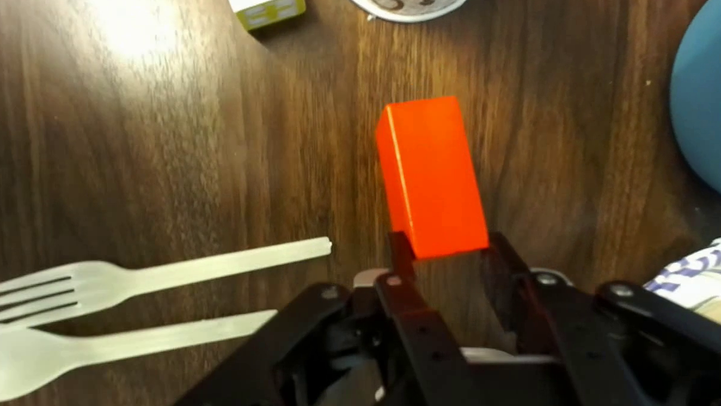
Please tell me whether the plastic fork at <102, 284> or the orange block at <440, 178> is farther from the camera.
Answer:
plastic fork
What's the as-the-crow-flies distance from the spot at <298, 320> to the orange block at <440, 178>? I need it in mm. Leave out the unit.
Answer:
79
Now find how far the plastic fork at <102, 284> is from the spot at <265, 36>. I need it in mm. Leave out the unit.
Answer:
139
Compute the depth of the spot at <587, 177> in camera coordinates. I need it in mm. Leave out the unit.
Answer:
232
